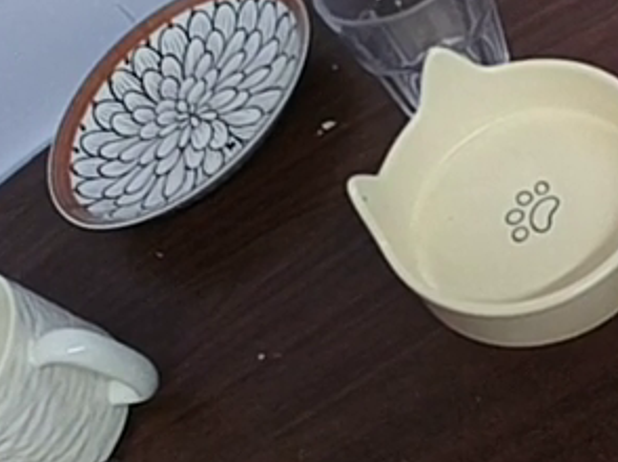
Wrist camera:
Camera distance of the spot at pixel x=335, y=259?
about 14.0 inches
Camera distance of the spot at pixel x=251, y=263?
about 15.1 inches
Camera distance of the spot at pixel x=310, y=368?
about 13.0 inches
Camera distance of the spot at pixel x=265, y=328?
about 14.0 inches
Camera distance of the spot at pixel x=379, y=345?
about 12.5 inches
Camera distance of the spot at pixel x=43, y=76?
about 21.9 inches
